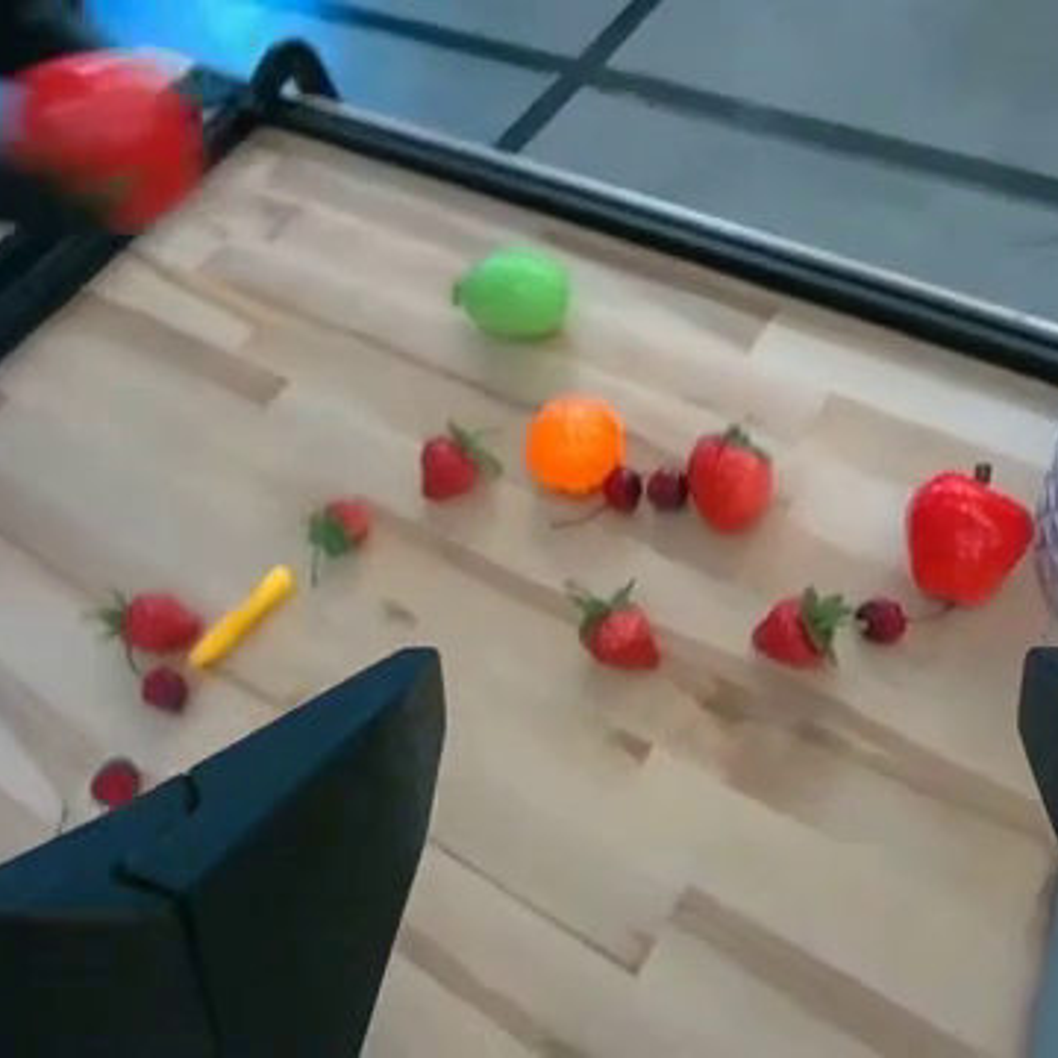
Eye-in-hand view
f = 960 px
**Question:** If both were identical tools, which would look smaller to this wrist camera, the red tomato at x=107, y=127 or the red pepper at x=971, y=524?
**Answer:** The red pepper

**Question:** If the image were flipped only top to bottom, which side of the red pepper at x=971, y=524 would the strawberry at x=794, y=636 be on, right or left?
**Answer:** Left

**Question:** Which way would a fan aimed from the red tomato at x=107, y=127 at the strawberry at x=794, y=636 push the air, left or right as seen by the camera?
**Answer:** Right

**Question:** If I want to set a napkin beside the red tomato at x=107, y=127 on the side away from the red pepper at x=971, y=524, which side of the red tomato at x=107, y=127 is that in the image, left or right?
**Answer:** Left

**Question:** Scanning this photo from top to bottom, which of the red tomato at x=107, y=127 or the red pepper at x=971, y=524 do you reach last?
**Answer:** The red pepper

